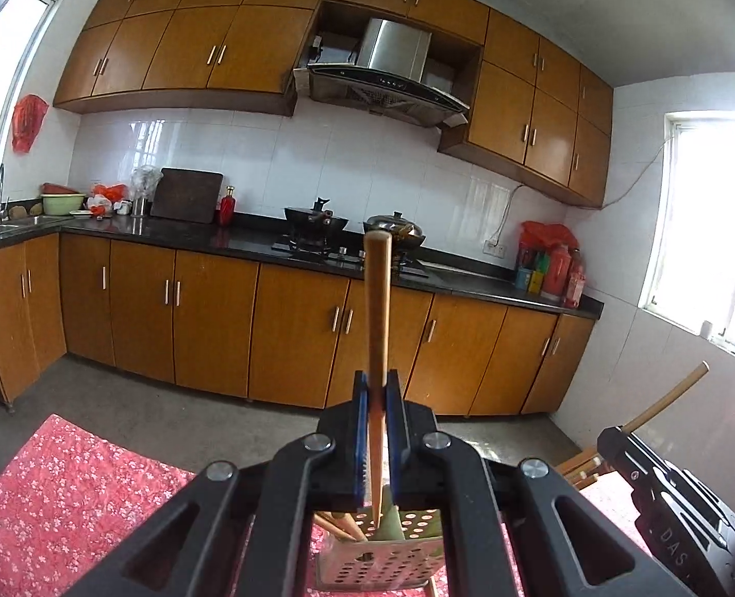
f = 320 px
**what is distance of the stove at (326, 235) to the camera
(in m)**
About 1.459 meters

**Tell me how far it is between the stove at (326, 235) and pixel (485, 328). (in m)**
About 0.896 meters

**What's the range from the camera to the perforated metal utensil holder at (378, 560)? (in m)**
About 0.209 meters

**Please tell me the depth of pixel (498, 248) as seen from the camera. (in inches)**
About 79.2 inches

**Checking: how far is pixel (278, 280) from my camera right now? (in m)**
About 1.265 meters

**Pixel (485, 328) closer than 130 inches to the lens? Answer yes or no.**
Yes

